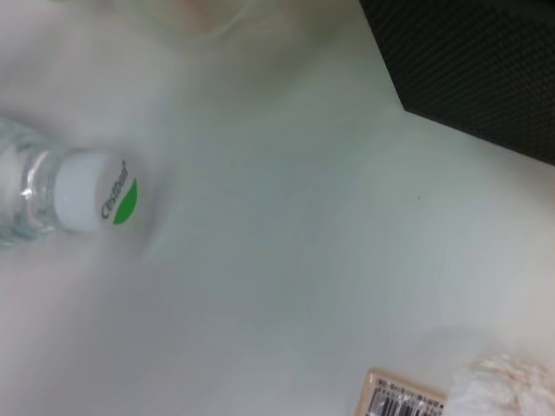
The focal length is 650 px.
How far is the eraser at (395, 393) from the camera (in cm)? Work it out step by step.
Real span ≈ 2.8 cm
Edge pixels: (360, 393), (441, 393)
Span in the image = 441 - 360 = 81 px
Depth = focal length × real span / span in the image = 650 × 2.8 / 81 = 22.5 cm
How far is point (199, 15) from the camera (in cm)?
30.4
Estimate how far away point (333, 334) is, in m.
0.24
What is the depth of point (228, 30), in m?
0.30
